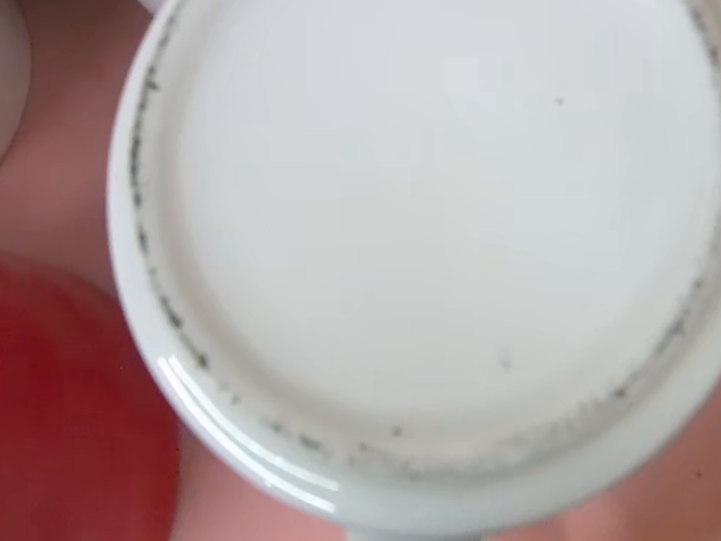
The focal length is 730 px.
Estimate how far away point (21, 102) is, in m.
0.190
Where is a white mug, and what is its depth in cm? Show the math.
Pixel: (440, 167)
Edges: (141, 50), (679, 429)
Span in the image = sqrt((679 - 141)^2 + (429 - 50)^2) = 658 px
Real span: about 7.2 cm
Depth = focal length * real span / span in the image = 730 * 7.2 / 658 = 8.0 cm
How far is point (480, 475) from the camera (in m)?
0.072
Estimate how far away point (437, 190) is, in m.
0.082
